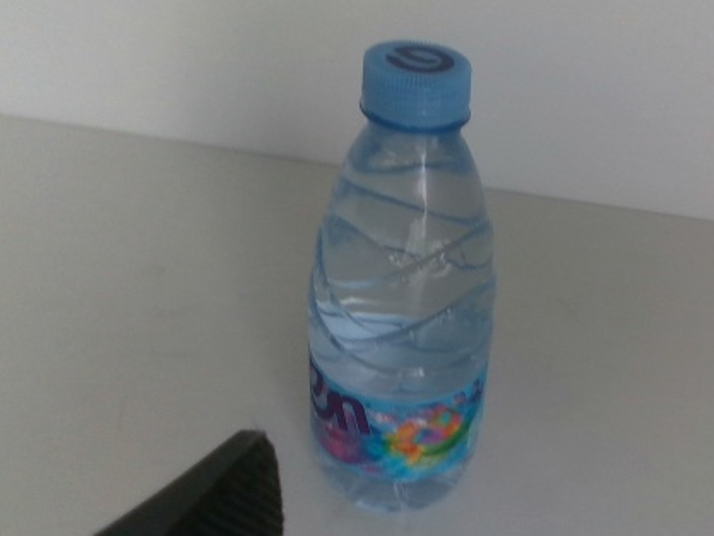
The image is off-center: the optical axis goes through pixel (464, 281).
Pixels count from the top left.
Write the position of the bottle relative to the camera as x, y, z, in centimeters, using the axes x right, y down, z forward.
(-2.0, 0.3, 24.2)
